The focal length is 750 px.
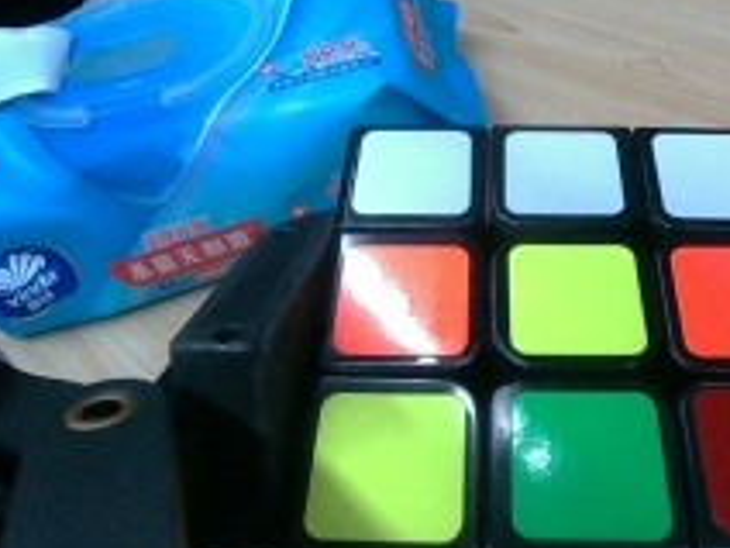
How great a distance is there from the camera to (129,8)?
0.319m

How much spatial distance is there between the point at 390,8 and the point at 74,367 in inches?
7.07

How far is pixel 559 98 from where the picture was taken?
0.307m

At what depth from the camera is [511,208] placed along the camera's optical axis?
79 millimetres

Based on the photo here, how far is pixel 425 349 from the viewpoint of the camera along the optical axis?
0.232ft

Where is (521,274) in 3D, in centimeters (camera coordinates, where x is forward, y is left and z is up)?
(7.4, -1.6, 0.0)

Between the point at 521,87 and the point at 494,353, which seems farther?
the point at 521,87

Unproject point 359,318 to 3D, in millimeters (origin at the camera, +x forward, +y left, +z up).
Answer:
(75, 0, -4)

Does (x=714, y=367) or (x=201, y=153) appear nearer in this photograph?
(x=714, y=367)

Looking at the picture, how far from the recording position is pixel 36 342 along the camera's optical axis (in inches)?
12.56

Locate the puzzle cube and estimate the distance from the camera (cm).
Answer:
[576, 353], 6.8 cm

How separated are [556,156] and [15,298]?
25.8cm

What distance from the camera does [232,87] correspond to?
267 mm

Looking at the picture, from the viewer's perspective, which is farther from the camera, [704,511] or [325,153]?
[325,153]

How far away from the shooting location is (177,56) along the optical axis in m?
0.287

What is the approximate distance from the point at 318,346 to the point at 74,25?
0.958 ft

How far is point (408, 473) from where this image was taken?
0.210 feet

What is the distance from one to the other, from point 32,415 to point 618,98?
262 millimetres
